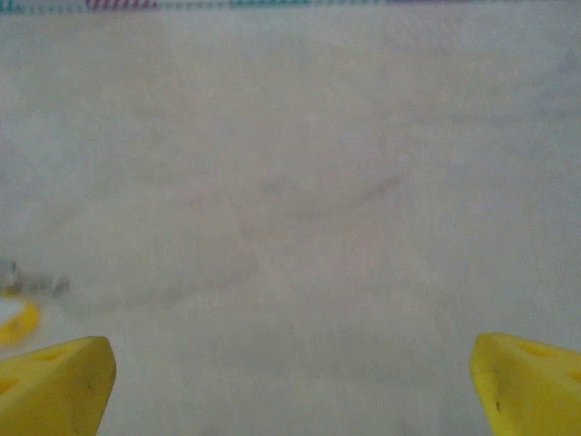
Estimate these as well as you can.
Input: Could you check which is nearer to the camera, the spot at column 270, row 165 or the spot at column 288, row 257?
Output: The spot at column 288, row 257
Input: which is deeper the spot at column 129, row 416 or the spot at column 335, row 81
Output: The spot at column 335, row 81
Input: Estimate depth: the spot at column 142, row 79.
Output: 28.9 cm
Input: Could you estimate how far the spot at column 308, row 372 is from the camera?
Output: 14.1 cm
